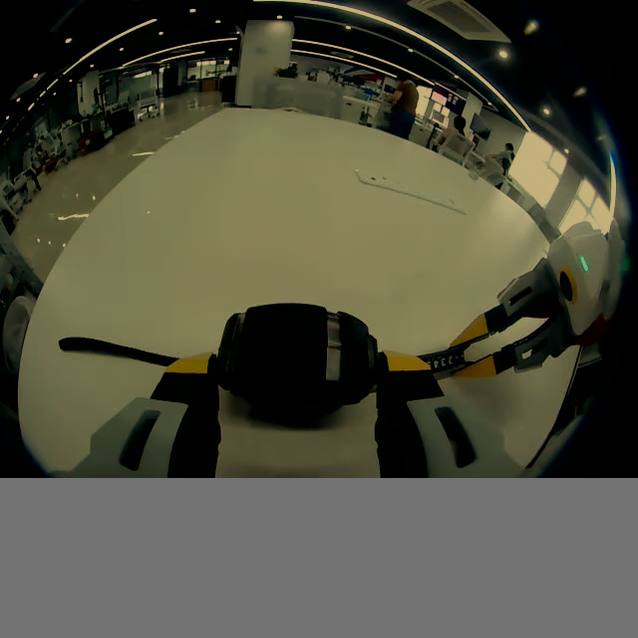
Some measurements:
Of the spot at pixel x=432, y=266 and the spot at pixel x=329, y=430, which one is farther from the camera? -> the spot at pixel x=432, y=266
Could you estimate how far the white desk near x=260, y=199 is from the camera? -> 0.272 m
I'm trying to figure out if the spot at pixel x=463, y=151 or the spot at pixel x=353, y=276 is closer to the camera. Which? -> the spot at pixel x=353, y=276
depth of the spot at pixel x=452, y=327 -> 0.188 m
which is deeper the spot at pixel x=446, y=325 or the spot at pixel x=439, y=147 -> the spot at pixel x=439, y=147
